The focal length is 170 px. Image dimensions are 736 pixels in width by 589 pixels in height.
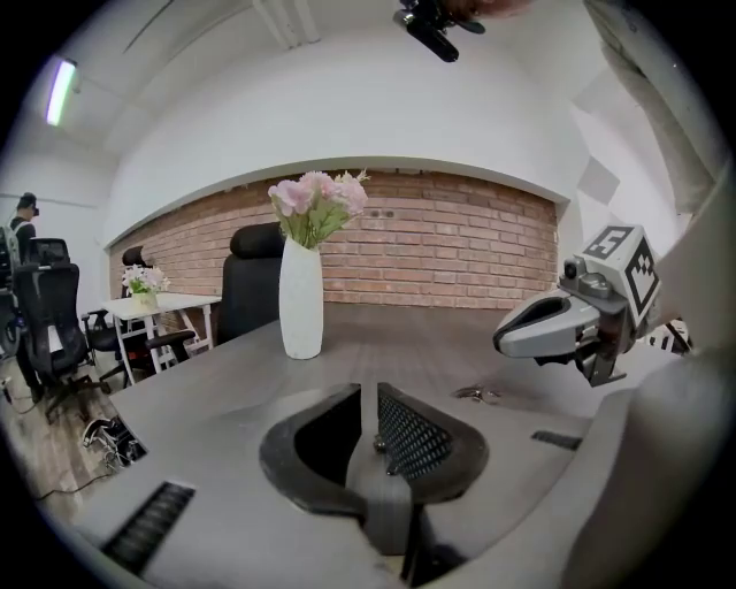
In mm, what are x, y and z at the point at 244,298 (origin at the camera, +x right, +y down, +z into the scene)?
(-620, 27, 745)

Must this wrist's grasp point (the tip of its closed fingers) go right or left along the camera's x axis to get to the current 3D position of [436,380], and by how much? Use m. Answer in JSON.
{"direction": "right", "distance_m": 0.086}

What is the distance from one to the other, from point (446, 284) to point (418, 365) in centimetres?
65.8

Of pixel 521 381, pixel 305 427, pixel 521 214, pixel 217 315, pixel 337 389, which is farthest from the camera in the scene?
pixel 217 315

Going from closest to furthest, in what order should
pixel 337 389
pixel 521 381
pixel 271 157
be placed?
pixel 337 389, pixel 521 381, pixel 271 157

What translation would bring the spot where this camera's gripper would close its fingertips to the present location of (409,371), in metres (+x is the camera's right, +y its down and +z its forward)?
(0.053, 0.067, 0.142)

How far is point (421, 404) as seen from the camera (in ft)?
0.257

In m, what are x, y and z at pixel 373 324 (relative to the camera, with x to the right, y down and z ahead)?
(0.008, 0.094, 0.505)

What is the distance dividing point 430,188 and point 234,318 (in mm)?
1197

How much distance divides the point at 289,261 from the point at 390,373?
22.9cm

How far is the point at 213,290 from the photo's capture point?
0.922m

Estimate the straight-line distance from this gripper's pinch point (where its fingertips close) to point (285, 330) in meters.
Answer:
0.207

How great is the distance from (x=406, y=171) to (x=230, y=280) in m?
1.069

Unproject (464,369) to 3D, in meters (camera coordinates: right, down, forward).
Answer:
(0.151, 0.125, 0.249)

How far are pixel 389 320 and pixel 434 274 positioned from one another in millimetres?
411

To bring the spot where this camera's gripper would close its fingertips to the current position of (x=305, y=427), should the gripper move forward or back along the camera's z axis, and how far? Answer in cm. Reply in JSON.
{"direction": "back", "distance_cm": 5.2}

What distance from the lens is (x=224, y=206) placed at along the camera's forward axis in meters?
0.866

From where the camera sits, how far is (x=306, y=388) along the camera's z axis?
0.647 feet

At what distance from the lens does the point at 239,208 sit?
861 mm

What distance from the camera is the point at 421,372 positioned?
24.7 cm

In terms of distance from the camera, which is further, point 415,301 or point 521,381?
point 415,301

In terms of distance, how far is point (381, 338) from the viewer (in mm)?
390

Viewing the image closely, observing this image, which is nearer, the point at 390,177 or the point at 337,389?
the point at 337,389

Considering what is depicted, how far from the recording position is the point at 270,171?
735mm

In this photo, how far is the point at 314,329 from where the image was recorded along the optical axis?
280 mm

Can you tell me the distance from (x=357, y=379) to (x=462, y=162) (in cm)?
93.8

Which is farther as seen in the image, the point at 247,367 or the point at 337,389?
the point at 247,367
